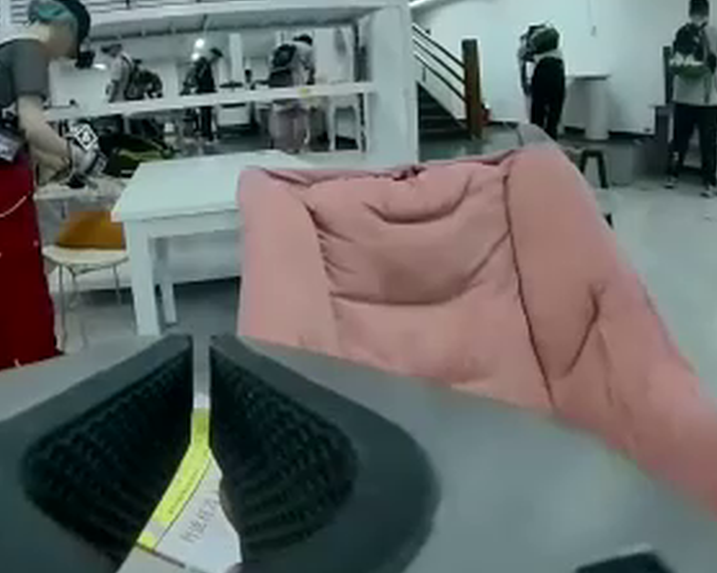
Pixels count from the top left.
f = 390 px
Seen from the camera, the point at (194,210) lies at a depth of 832 mm.
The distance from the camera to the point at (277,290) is 562 mm.
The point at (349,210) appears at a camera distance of 673 mm.
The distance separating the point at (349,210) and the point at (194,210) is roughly 390 mm.
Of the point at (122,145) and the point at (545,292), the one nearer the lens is the point at (545,292).
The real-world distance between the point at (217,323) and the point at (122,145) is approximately 992 mm.
